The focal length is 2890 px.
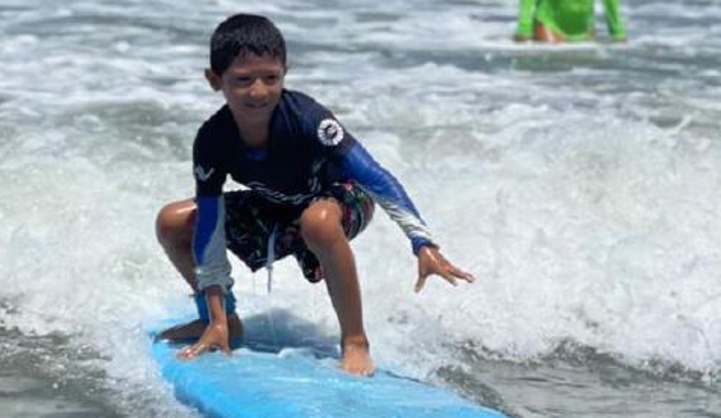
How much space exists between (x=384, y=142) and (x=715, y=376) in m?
5.08

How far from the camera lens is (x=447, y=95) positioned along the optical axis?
16.8m

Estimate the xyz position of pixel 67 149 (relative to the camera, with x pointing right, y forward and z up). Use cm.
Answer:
(-134, 1320, 27)

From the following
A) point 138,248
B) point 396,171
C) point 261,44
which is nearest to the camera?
point 261,44

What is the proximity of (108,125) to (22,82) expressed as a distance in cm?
244

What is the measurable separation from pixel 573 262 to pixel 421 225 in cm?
276

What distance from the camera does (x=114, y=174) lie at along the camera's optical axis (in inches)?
488

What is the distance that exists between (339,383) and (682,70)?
38.9 ft

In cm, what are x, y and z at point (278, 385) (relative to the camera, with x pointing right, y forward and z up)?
(-22, 763, -46)

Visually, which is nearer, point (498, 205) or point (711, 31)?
point (498, 205)

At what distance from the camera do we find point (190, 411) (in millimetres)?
7741

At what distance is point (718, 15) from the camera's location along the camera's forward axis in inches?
1036

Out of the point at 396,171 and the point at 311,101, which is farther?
the point at 396,171

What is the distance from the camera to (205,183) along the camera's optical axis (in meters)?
8.05

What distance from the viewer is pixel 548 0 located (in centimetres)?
2094

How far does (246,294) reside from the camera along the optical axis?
10160 millimetres

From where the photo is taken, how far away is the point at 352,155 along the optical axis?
790 cm

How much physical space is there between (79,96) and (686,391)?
7.96 m

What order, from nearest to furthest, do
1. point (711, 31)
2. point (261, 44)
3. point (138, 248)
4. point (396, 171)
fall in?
1. point (261, 44)
2. point (138, 248)
3. point (396, 171)
4. point (711, 31)

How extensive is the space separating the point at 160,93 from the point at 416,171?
398cm

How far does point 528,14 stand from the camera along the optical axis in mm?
20470

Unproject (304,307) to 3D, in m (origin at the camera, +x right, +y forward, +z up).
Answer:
(-0.19, 9.92, -0.34)
